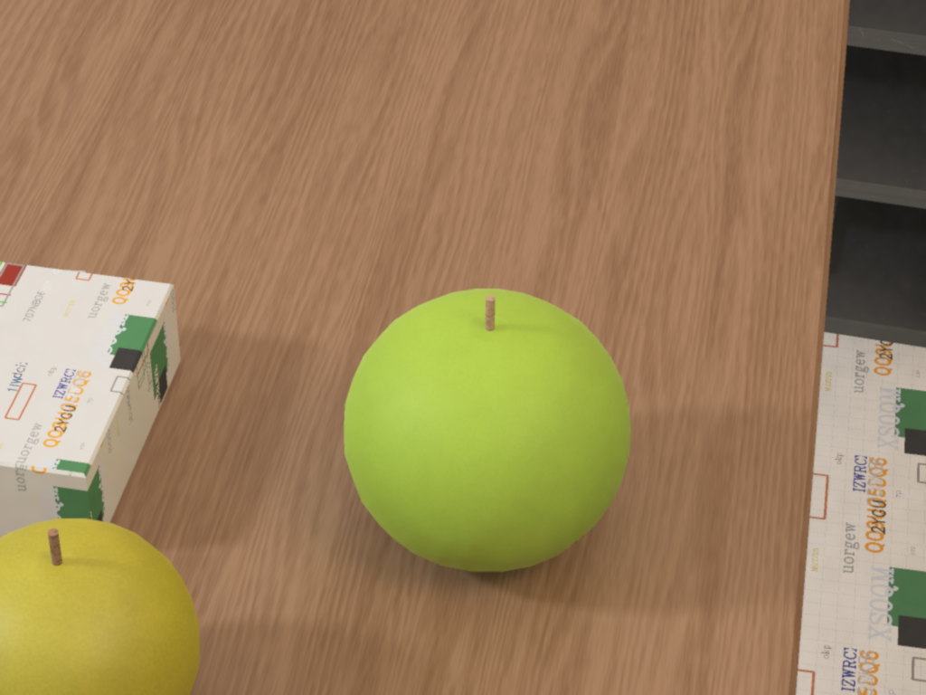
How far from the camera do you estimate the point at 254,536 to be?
2.115ft

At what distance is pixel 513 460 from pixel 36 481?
0.132 meters

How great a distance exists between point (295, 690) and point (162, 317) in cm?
12.9

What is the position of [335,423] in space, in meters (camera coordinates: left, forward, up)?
(0.037, 0.681, -0.022)

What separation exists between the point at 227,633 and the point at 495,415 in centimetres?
9.6

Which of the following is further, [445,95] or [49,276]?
[445,95]

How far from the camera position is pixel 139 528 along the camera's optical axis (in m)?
0.647

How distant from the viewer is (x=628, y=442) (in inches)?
24.31

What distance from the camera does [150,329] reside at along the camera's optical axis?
66.5cm

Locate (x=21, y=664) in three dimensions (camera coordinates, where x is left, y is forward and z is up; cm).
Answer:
(10.3, 54.2, -7.4)

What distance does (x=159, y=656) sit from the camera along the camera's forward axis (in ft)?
1.814

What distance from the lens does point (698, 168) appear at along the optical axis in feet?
2.560

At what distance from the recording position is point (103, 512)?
639mm

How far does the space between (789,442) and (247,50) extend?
0.881ft

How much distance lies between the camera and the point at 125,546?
1.850 ft

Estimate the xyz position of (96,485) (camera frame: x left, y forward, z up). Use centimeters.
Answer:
(10.0, 62.9, -3.8)

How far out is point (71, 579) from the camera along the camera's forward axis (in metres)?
0.550

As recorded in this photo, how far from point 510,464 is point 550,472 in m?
0.011

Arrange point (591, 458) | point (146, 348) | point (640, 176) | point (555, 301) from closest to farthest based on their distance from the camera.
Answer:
point (591, 458) < point (146, 348) < point (555, 301) < point (640, 176)

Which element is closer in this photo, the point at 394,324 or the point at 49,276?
the point at 394,324

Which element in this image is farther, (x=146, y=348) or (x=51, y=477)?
(x=146, y=348)

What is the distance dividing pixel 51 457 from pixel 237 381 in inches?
3.37

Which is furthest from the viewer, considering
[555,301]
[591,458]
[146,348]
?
[555,301]
